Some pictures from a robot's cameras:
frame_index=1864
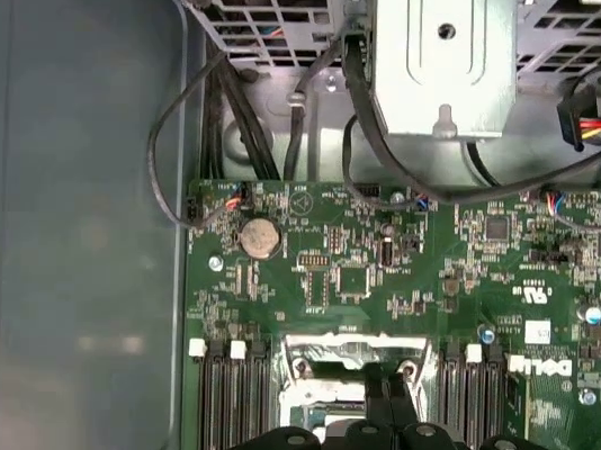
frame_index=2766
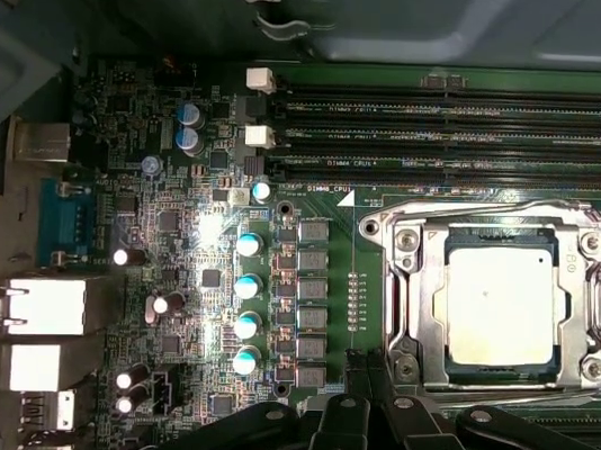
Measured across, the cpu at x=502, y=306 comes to 1.5 inches.
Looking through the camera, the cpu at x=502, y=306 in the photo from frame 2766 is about 6.4 inches away.
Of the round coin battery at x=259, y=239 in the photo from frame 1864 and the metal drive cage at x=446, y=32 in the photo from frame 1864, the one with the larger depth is the round coin battery.
